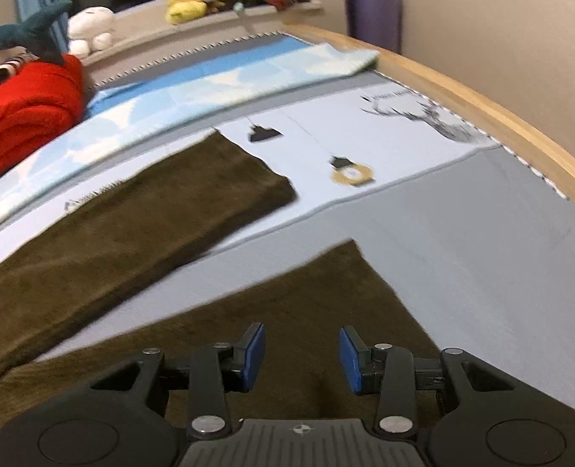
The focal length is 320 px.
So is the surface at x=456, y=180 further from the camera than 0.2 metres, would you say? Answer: Yes
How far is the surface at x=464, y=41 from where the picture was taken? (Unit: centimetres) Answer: The range from the camera to the surface at x=464, y=41 is 78.8 centimetres.
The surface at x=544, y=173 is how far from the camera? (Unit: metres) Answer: The surface at x=544, y=173 has a depth from the camera of 0.384 metres.
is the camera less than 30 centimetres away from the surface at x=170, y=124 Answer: No
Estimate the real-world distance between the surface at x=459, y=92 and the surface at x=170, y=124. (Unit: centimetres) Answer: The surface at x=459, y=92 and the surface at x=170, y=124 are 58.4 centimetres apart.
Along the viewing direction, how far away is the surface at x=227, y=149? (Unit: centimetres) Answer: The depth of the surface at x=227, y=149 is 49.0 centimetres.
